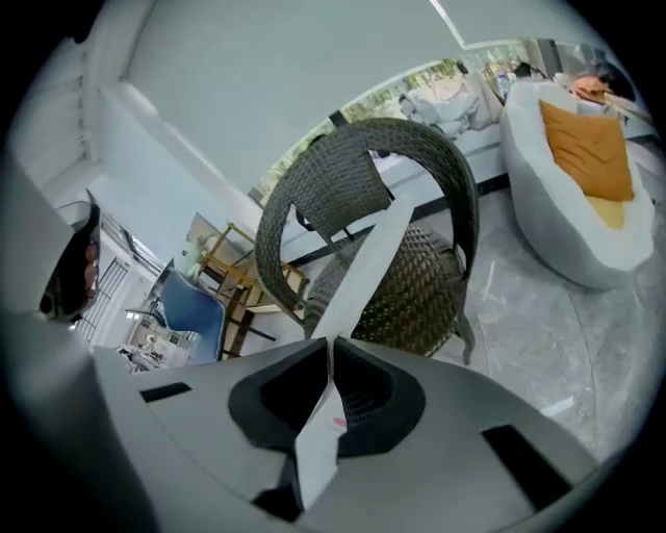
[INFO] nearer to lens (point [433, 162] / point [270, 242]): point [433, 162]
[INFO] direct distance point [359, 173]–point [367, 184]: 3.9 cm
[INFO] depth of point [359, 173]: 39.5 cm
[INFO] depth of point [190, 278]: 74.7 cm
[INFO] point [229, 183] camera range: 101.8 cm
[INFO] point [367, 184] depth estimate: 41.0 cm
